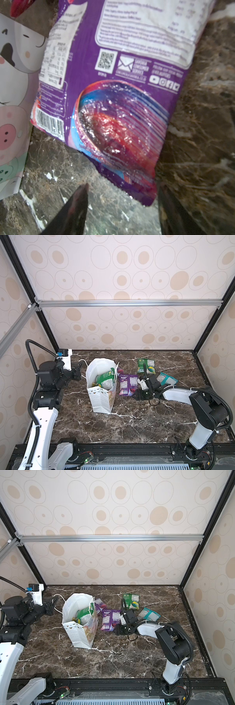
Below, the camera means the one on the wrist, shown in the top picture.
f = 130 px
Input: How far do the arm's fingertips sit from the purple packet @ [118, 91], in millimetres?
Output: 66
